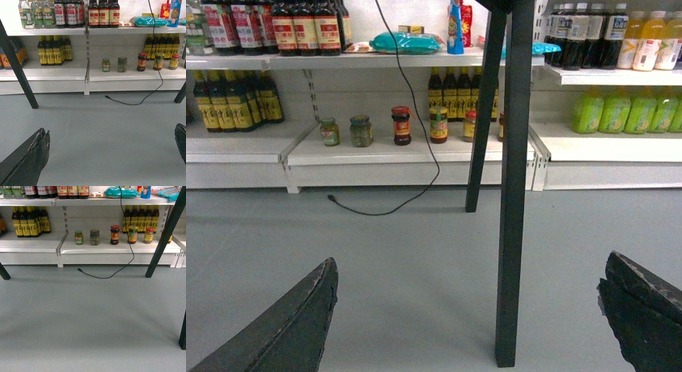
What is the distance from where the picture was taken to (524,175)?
564 millimetres

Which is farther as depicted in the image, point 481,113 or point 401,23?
point 401,23

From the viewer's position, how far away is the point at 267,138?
4.308 feet

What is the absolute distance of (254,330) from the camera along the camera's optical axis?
6.9 centimetres

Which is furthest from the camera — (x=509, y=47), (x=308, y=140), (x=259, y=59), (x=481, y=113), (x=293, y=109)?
(x=293, y=109)

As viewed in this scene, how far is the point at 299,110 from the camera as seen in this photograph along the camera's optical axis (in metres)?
1.495

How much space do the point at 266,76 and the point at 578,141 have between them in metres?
1.336

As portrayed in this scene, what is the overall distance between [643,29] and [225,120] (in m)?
1.615

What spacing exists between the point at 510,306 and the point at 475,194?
0.497 meters

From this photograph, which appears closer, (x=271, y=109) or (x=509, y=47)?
(x=509, y=47)

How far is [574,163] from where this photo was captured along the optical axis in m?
1.194

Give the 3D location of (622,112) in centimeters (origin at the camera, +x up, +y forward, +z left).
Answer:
(29.6, 127.4, -75.2)

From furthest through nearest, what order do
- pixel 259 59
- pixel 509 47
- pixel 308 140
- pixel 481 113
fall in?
pixel 308 140
pixel 259 59
pixel 481 113
pixel 509 47

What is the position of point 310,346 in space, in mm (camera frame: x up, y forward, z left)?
(-41, 81, 31)

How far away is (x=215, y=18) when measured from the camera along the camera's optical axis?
108.2 cm

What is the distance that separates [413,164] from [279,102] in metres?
0.735

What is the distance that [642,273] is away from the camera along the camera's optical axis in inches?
3.35

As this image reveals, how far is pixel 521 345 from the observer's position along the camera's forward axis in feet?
2.274

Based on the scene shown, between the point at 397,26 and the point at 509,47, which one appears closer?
the point at 509,47

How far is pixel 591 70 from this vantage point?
1.148 m

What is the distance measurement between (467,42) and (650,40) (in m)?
0.636

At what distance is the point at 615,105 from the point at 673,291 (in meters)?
1.401

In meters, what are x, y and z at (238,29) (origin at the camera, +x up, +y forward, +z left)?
(0.535, 1.119, 0.672)
